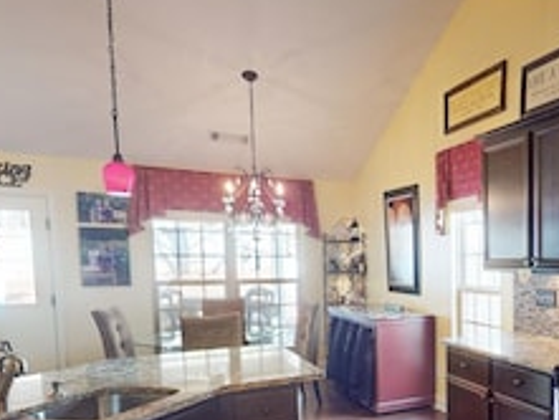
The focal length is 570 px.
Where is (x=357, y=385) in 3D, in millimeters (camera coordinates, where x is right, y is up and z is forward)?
(724, -1643, 5293)

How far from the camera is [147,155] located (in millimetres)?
6670

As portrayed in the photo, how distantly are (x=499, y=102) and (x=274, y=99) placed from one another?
2287 millimetres

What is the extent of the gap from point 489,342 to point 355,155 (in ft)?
12.1

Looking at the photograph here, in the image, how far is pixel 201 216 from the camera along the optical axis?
23.1ft

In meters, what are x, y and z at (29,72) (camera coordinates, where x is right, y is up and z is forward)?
(-1.70, 0.97, 5.54)

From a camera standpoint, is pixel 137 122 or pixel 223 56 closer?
pixel 223 56

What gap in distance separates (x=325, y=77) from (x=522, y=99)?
2.00 metres

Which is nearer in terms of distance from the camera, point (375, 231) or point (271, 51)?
point (271, 51)

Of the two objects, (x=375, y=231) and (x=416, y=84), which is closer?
(x=416, y=84)

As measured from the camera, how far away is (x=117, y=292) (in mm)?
6807

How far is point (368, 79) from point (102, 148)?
8.86ft

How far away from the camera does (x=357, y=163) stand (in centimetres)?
684

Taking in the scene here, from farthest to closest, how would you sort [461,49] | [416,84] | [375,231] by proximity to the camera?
[375,231], [416,84], [461,49]

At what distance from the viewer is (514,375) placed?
2.72 meters

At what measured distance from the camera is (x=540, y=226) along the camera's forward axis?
3.02 meters

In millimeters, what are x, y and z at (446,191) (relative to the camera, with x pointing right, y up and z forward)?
(1409, 182, 4769)

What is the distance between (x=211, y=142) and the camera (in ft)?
21.3

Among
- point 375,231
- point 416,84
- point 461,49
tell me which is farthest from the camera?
point 375,231

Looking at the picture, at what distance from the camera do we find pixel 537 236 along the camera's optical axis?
3.04 m

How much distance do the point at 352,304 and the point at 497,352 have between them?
3.73 metres

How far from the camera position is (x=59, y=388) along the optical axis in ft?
8.96

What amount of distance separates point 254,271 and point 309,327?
1.54 m
